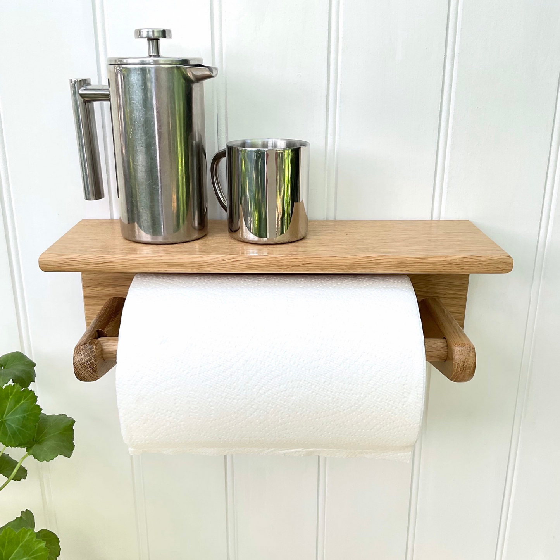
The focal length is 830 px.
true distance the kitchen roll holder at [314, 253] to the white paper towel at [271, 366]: 9.3 cm
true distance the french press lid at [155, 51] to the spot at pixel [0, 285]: 26.8 cm
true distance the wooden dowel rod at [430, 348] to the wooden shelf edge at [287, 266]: 13.2 cm
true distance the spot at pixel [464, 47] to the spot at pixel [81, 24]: 31.7 cm
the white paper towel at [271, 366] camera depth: 62.8 cm
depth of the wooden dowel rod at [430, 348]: 65.5 cm
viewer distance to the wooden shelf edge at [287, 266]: 63.2 cm
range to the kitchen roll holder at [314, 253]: 64.0 cm
